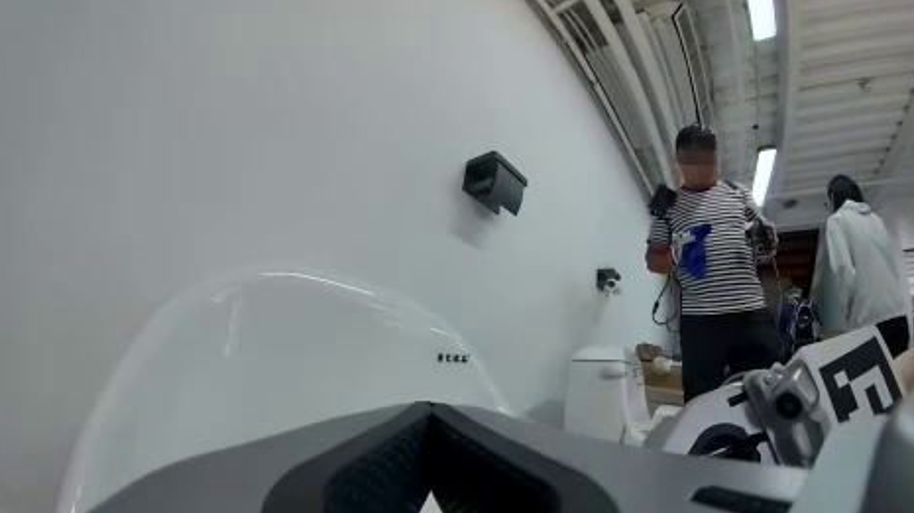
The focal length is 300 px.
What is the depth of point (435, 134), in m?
0.776
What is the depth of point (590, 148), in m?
1.602
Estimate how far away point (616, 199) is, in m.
1.790
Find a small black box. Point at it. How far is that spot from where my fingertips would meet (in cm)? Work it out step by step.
Where the fingertips would meet: pixel (452, 398), depth ≈ 11.0 cm
Small black box: pixel (496, 177), depth ≈ 76.6 cm
Ahead = object depth - fingertip depth = 76.6 - 11.0 = 65.6 cm
Right of the fingertips ≈ 16.4 cm
Down from the fingertips ≈ -28.0 cm
Distance = √(ahead² + right² + down²) = √(65.6² + 16.4² + (-28.0)²) = 73.2 cm
